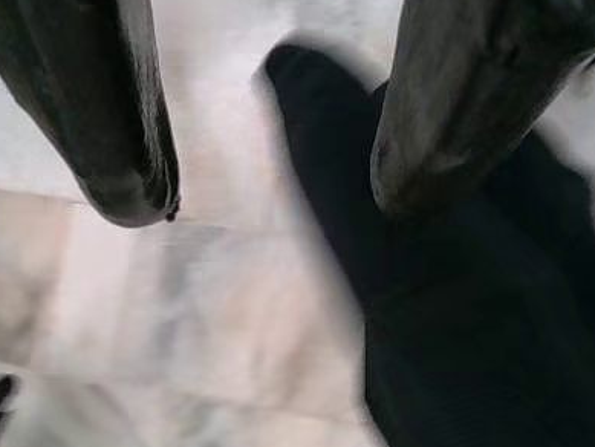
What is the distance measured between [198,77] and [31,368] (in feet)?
1.825

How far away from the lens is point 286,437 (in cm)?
90.5

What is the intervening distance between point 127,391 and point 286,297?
313mm

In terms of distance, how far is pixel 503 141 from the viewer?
7.5 cm

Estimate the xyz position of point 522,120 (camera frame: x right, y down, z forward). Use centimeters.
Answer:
(2.5, -1.2, 7.3)

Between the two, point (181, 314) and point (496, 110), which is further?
point (181, 314)

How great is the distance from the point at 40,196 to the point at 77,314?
19.1 centimetres

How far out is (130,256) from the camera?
87.0 cm

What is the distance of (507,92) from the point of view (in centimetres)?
7.0

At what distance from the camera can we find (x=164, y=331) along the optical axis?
2.932ft

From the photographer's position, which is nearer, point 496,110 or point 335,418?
point 496,110

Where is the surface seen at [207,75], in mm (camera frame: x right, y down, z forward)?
(-117, -189, 783)

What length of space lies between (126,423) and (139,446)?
0.046 metres

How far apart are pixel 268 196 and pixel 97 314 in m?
0.333

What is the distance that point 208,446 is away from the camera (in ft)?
3.062

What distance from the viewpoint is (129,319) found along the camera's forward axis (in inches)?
35.35

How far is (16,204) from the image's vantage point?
87.8 centimetres

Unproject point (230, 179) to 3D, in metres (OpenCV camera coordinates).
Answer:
(-0.092, -0.058, 0.819)

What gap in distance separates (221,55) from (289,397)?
1.601ft

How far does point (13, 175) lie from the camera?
2.841 feet
